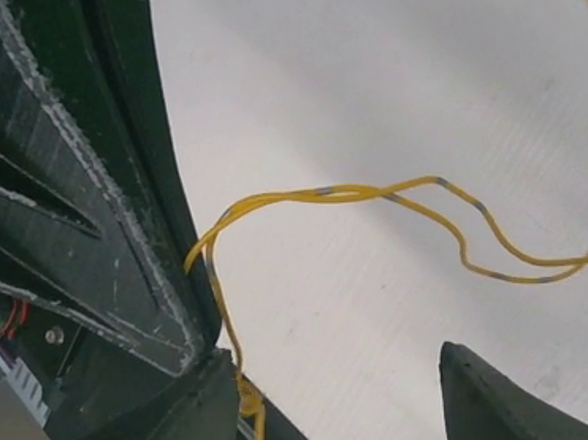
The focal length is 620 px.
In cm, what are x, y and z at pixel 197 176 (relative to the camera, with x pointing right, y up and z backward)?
(-6.0, 2.7, -40.1)

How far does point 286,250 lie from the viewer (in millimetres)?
360

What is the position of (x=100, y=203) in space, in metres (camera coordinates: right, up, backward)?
(-0.036, 0.003, -0.121)

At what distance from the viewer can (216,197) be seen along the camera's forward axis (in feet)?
1.282

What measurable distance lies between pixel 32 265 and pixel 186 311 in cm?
3.4

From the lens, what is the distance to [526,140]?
285mm

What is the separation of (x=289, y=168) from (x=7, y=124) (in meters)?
0.246

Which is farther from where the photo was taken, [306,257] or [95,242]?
[306,257]

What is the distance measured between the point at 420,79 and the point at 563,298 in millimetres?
130

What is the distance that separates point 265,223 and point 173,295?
24.2 centimetres

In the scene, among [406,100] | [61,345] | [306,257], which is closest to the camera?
[406,100]

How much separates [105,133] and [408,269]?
0.735 feet

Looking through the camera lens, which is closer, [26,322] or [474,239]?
[474,239]

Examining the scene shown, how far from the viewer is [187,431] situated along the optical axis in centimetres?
10.0

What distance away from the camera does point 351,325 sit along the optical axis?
33.3cm

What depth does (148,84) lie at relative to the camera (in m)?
0.127

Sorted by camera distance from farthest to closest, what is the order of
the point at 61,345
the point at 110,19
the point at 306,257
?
the point at 61,345 → the point at 306,257 → the point at 110,19

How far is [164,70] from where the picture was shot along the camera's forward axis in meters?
0.421

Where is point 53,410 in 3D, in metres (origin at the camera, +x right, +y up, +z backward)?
(-0.180, -0.143, -0.464)

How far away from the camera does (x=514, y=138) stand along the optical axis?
11.36 inches

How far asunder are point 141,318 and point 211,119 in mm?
278

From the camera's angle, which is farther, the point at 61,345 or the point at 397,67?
the point at 61,345

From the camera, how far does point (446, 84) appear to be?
1.015 feet
